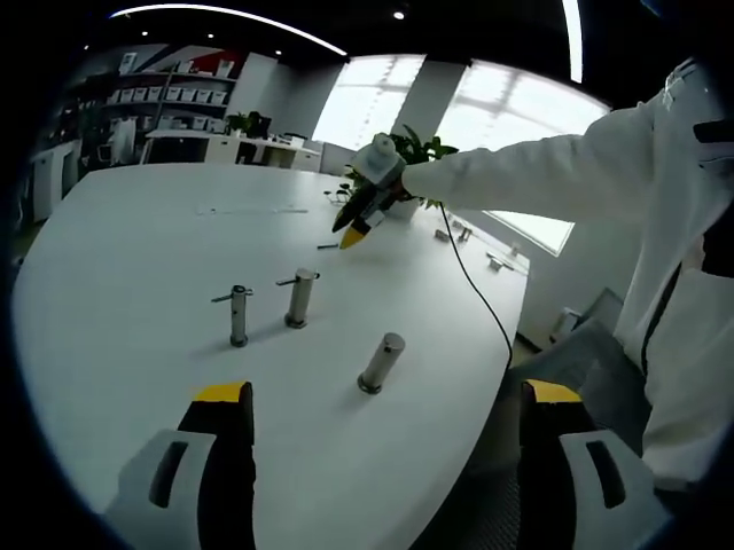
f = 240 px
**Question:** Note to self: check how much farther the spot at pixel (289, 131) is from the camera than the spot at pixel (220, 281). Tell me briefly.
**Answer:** About 3.8 m further away.

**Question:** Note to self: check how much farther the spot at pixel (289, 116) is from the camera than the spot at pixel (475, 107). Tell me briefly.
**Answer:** About 2.0 m further away.

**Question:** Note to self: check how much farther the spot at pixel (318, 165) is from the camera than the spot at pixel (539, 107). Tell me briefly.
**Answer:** About 1.4 m further away.

